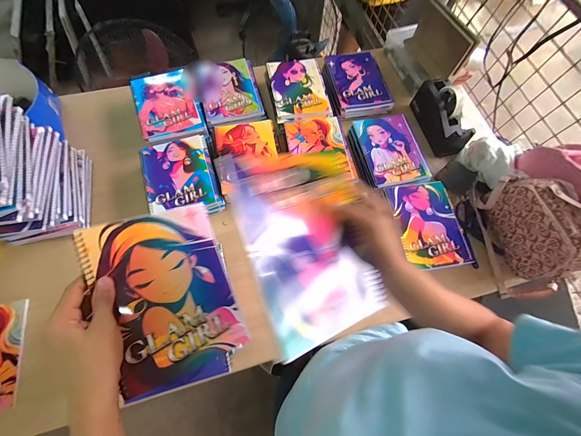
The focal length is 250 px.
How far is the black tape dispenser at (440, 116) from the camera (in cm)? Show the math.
Endpoints: (423, 82), (458, 153)
Actual span ≈ 22.3 cm
Span in pixels = √((458 − 423)² + (153 − 82)²) = 79 px
Distance = focal length × actual span / span in pixels = 250 × 22.3 / 79 = 70.6 cm
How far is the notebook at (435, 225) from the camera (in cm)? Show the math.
Endpoints: (381, 189), (477, 267)
Actual span ≈ 28.5 cm
Span in pixels = √((477 − 381)² + (267 − 189)²) = 124 px
Distance = focal length × actual span / span in pixels = 250 × 28.5 / 124 = 57.5 cm
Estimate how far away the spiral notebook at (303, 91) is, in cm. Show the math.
Endpoints: (293, 60), (305, 117)
Actual span ≈ 16.4 cm
Span in pixels = √((305 − 293)² + (117 − 60)²) = 58 px
Distance = focal length × actual span / span in pixels = 250 × 16.4 / 58 = 70.7 cm
